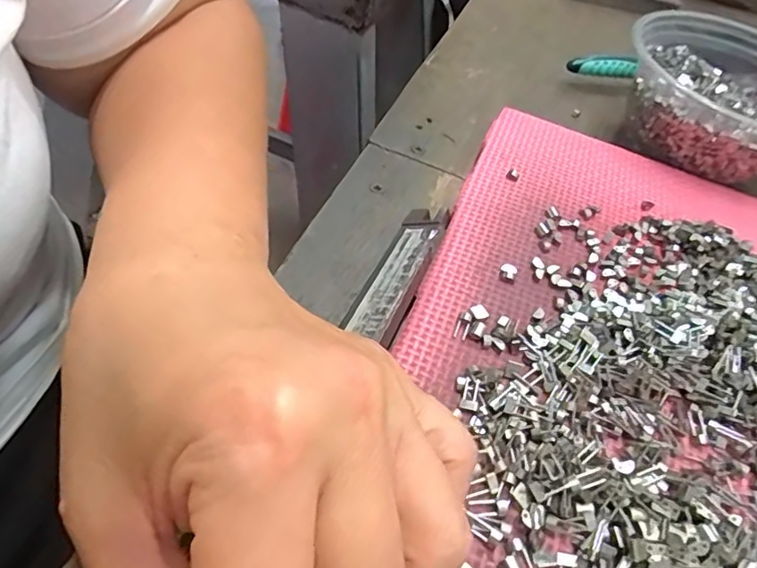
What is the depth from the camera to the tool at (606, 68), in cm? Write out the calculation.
Edges: (566, 63), (636, 68)
Physical size parallel to the image plane ≈ 5.0 cm
Size in the image = sqrt((636 - 566)^2 + (68 - 63)^2) = 70 px
Focal length ≈ 560 px
Depth = focal length * physical size / size in the image = 560 * 5.0 / 70 = 40.0 cm
